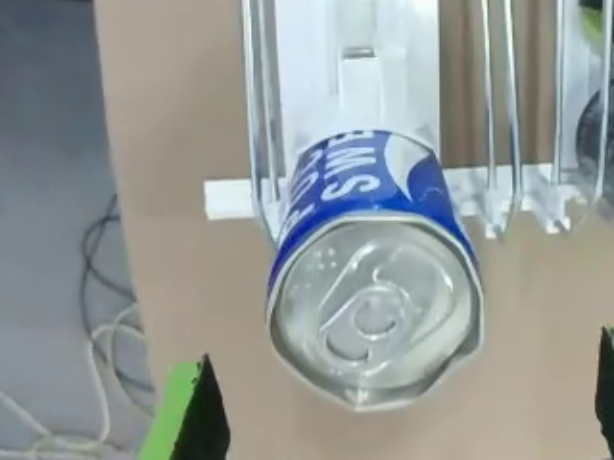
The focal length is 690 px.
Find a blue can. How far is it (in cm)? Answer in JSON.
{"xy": [375, 299], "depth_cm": 15.5}
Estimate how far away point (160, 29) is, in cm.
27.2
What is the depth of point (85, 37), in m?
1.144
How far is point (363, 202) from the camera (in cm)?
15.6
